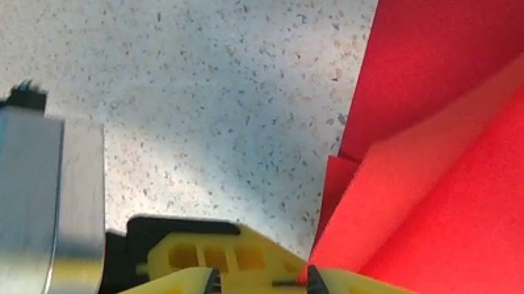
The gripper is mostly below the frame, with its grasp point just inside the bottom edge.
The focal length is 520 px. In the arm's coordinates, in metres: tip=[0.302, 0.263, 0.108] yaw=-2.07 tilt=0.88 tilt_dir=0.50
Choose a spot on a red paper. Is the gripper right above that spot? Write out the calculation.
Red paper: at (519, 137)
Where the gripper would land: (489, 203)
Error right in the picture: about 0.009 m
Error up in the picture: about 0.022 m
Picture right, in the arm's axes = (cos(yaw), sin(yaw)) = (cos(-2.07), sin(-2.07)) = (-0.479, -0.878)
Picture up, in the arm's axes = (-sin(yaw), cos(yaw)) = (0.878, -0.479)
Move = error right * picture right + error up * picture up = 0.009 * (-0.479, -0.878) + 0.022 * (0.878, -0.479) = (0.015, -0.018) m
Goal = tip + move = (0.302, 0.263) + (0.015, -0.018) = (0.317, 0.245) m
Length of the move = sqrt(0.015^2 + (-0.018)^2) = 0.023 m
Lined up (within 0.02 m)? 0.023 >= 0.02, so no
